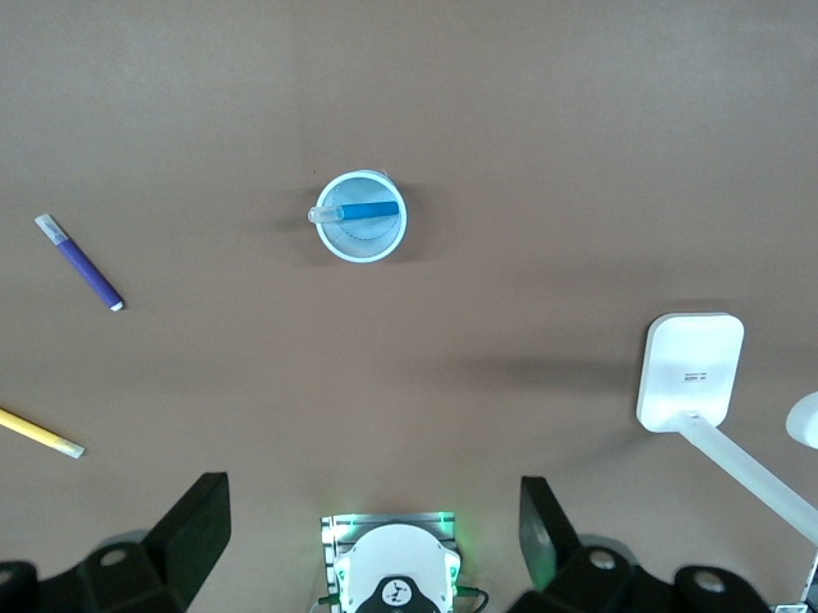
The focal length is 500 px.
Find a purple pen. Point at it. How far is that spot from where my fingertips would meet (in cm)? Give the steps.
Where the fingertips would meet: pixel (379, 488), depth ≈ 16.4 cm
Purple pen: pixel (67, 245), depth ≈ 57.9 cm
Ahead = object depth - fingertip depth = 57.9 - 16.4 = 41.5 cm
Right of the fingertips ≈ -39.7 cm
Down from the fingertips ≈ -13.4 cm
Total distance = √(ahead² + right² + down²) = √(41.5² + (-39.7)² + (-13.4)²) = 59.0 cm
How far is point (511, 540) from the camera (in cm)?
74.7
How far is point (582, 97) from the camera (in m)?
0.550
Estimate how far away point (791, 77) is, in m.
0.550
